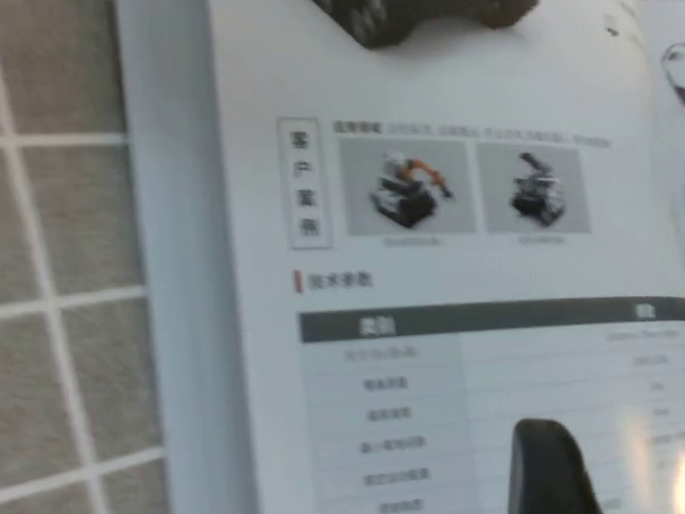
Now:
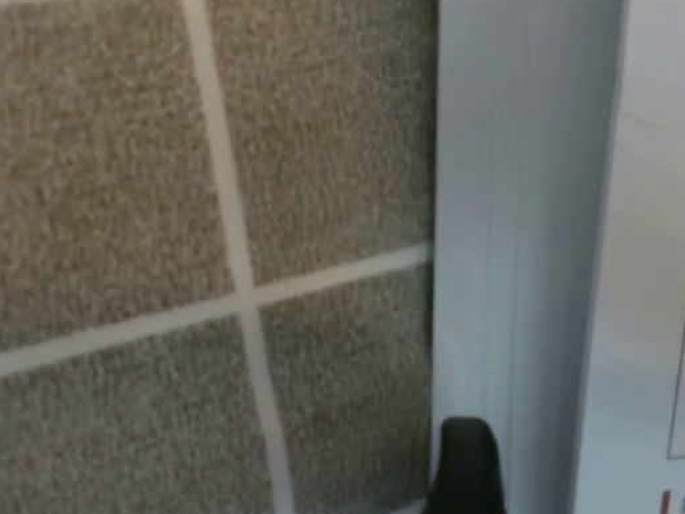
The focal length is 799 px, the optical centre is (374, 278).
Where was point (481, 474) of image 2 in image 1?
on the gripper
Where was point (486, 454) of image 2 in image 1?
on the gripper
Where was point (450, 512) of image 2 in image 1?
on the gripper
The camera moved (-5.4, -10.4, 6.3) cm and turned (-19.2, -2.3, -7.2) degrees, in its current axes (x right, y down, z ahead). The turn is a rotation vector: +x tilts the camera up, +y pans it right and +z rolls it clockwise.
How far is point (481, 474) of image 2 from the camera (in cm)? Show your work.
Same point in image 1: it moves with the camera, so can't triangulate
Depth: about 9.3 cm
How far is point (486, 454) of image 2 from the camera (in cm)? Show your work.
Same point in image 1: it moves with the camera, so can't triangulate
Depth: about 9.9 cm
